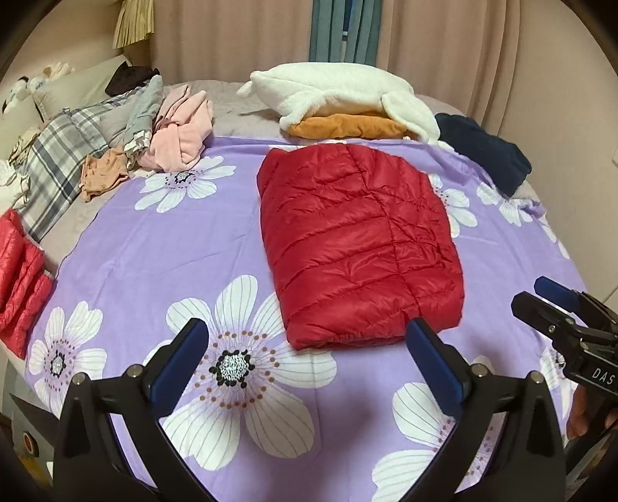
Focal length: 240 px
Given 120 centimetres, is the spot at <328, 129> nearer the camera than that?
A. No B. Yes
B
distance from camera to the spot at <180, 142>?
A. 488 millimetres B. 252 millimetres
A
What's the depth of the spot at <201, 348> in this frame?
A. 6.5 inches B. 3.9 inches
B
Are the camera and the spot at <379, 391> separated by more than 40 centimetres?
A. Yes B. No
B
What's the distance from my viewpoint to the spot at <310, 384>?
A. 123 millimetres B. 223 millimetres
B
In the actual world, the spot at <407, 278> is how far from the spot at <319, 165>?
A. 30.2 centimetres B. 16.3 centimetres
B
